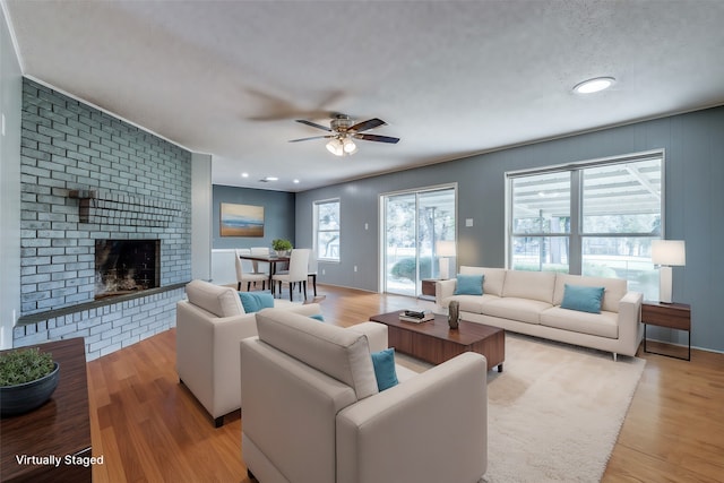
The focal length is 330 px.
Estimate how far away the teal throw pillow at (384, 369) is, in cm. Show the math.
Opposite edges: (382, 350), (390, 388)
True size ≈ 16.3 cm
Size in pixels = √((390 − 382)² + (388 − 350)²) = 39 px
Depth = focal length × true size ÷ size in pixels = 330 × 16.3 ÷ 39 = 137.9 cm
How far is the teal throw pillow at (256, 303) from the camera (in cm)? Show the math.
Opposite edges: (241, 302), (274, 302)
True size ≈ 25.9 cm
Size in pixels = 274 − 241 = 33 px
Depth = focal length × true size ÷ size in pixels = 330 × 25.9 ÷ 33 = 259.0 cm
